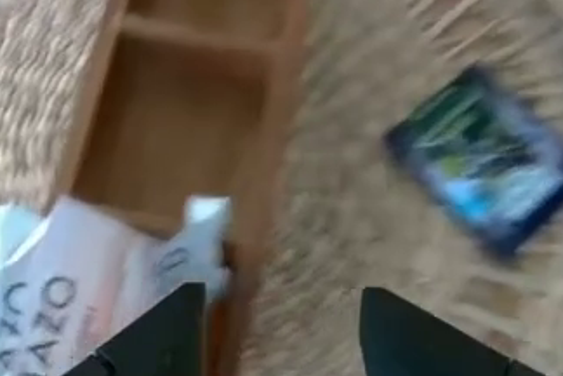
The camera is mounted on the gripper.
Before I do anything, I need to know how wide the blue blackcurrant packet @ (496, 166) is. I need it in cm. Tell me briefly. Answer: A grasp on the blue blackcurrant packet @ (496, 166) requires a jaw opening of about 7.5 centimetres.
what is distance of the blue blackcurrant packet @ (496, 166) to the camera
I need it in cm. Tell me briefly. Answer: The depth of the blue blackcurrant packet @ (496, 166) is 24.9 centimetres.
